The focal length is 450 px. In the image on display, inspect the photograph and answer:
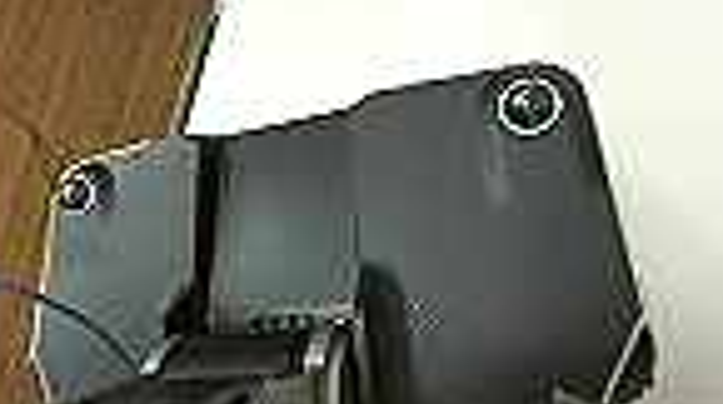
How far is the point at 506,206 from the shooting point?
418 mm

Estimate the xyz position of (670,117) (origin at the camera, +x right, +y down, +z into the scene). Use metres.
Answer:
(0.441, -0.121, 0.664)

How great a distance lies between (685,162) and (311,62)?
60.2 centimetres

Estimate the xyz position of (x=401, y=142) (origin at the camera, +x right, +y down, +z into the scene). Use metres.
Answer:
(0.040, -0.061, 0.459)

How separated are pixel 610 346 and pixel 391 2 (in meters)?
0.653

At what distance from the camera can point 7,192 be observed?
0.949 m

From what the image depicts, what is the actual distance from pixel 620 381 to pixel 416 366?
0.529 feet

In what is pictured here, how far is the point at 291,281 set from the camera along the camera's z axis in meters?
0.483

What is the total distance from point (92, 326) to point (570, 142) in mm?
537

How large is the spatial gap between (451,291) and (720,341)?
0.444m

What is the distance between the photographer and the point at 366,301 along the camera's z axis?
428 millimetres

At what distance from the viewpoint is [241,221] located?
52.8 cm

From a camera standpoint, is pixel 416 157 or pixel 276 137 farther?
pixel 276 137

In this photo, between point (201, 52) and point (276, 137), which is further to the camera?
point (201, 52)

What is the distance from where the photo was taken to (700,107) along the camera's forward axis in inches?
25.88

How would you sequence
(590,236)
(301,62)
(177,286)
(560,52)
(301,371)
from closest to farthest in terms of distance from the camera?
(301,371), (590,236), (177,286), (560,52), (301,62)

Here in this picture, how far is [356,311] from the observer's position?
1.413 ft

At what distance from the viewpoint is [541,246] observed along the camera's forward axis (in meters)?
0.404

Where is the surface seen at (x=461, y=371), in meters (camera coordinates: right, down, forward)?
(0.086, 0.147, 0.390)

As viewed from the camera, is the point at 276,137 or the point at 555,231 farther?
the point at 276,137

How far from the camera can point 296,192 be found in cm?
52.1

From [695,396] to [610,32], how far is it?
0.525 m

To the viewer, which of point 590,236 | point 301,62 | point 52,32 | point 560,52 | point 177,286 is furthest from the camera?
point 52,32
